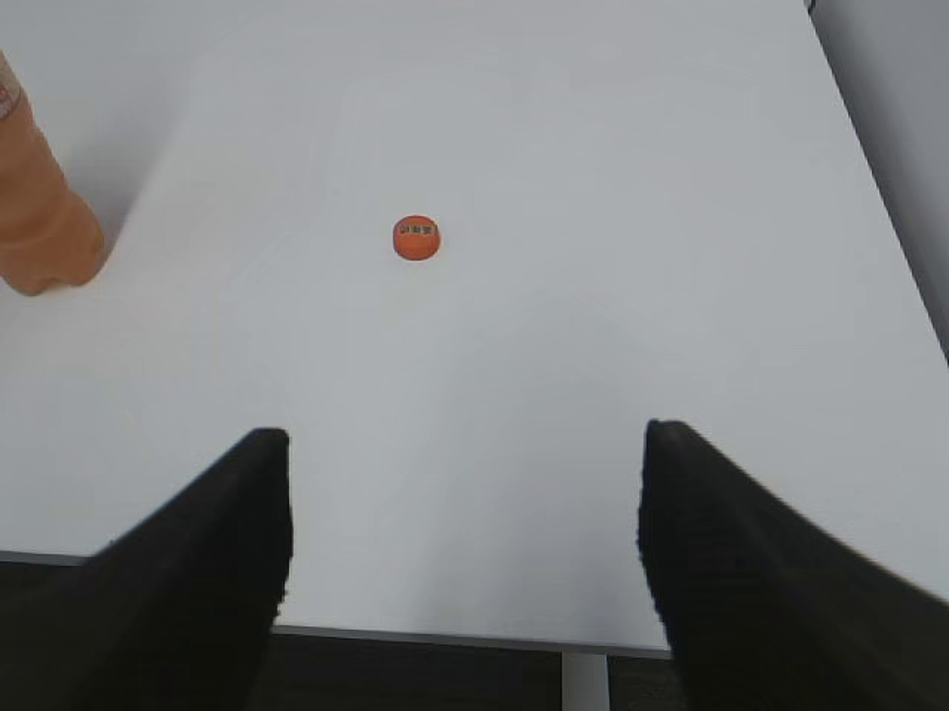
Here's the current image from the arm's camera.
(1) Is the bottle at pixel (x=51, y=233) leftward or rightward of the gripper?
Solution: Left, no doubt.
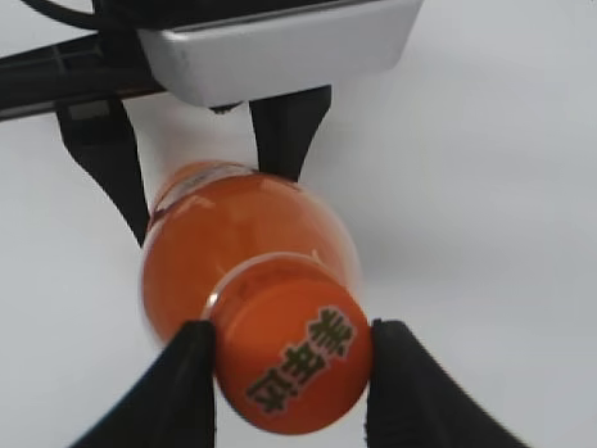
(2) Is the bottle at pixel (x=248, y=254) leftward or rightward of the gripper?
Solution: Left, no doubt.
